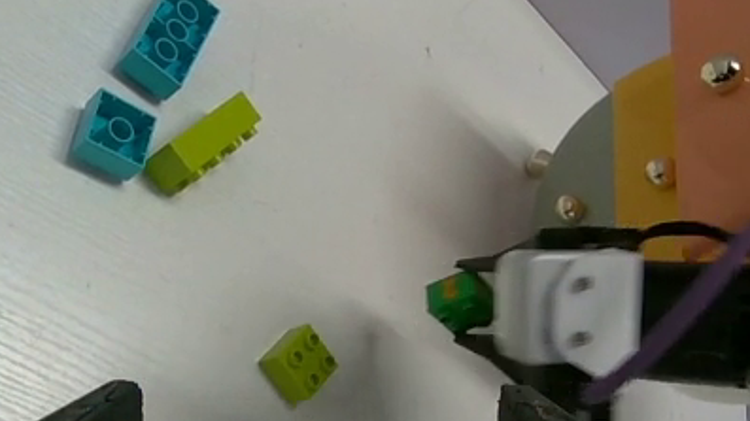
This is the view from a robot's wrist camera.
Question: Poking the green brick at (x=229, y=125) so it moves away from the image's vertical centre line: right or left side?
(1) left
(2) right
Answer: 2

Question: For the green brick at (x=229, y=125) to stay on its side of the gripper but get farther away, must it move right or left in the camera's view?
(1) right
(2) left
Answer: 2

